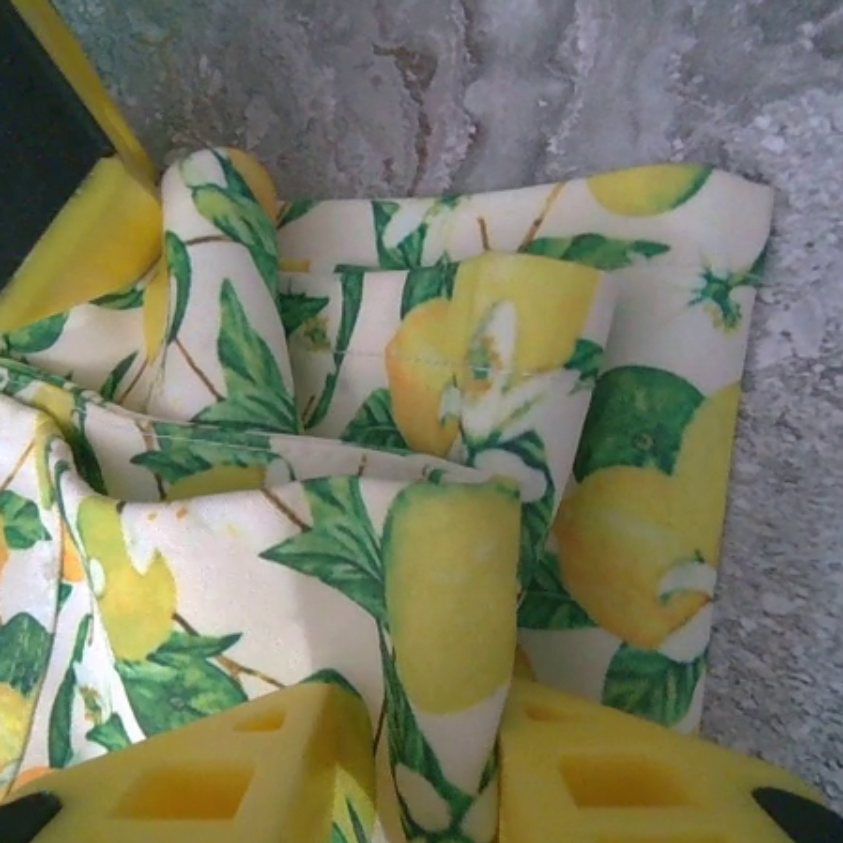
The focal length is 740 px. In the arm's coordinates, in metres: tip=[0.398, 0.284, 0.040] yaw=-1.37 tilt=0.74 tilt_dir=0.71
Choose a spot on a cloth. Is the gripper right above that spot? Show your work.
Cloth: at (104, 492)
Where the gripper would land: (405, 714)
Gap right in the picture ≈ -0.051 m
Gap up in the picture ≈ 0.032 m
Picture right, in the arm's axes = (cos(yaw), sin(yaw)) = (cos(-1.37), sin(-1.37)) = (0.199, -0.980)
Picture up, in the arm's axes = (-sin(yaw), cos(yaw)) = (0.980, 0.199)
Move = gap right × picture right + gap up × picture up = -0.051 × (0.199, -0.980) + 0.032 × (0.980, 0.199) = (0.021, 0.056) m
New position = tip + move = (0.398, 0.284) + (0.021, 0.056) = (0.419, 0.340) m
Distance to move = √(0.021² + 0.056²) = 0.060 m
Lined up (within 0.02 m)? 0.060 ≥ 0.02, so no
